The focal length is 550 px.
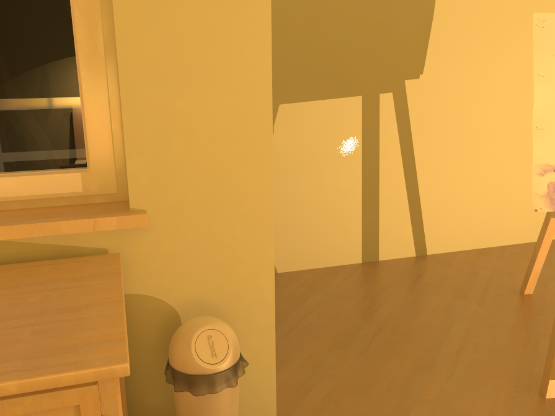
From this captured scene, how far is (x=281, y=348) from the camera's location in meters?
2.54

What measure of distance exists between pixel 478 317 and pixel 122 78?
2144mm

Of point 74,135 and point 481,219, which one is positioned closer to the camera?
point 74,135

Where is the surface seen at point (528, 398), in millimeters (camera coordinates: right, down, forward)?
(977, 745, 2137)

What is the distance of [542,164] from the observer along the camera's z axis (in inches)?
79.4

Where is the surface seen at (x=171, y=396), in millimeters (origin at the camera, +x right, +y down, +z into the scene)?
(-365, 649, 1887)

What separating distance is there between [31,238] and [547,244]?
8.20ft

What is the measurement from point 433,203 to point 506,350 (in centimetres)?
134

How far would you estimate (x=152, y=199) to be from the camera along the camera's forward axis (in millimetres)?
1703

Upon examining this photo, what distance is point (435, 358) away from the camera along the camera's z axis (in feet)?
7.99

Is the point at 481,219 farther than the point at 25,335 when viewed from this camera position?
Yes

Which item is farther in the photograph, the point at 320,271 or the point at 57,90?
the point at 320,271

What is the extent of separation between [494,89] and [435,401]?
88.5 inches

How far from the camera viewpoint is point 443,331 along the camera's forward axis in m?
2.68

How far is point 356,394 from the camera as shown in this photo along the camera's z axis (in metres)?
2.18

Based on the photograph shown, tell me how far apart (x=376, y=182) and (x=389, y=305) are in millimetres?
871

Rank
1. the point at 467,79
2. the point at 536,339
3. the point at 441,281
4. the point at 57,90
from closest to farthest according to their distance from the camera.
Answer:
1. the point at 57,90
2. the point at 536,339
3. the point at 441,281
4. the point at 467,79

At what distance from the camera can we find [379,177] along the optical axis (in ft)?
11.5

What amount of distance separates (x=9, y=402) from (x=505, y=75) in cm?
346

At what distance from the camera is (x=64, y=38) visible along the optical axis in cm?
166

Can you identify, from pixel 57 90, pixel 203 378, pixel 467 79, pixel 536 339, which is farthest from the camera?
pixel 467 79

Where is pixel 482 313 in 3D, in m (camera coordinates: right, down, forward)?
(1.07, 0.55, 2.87)

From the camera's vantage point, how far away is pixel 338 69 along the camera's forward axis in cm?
324
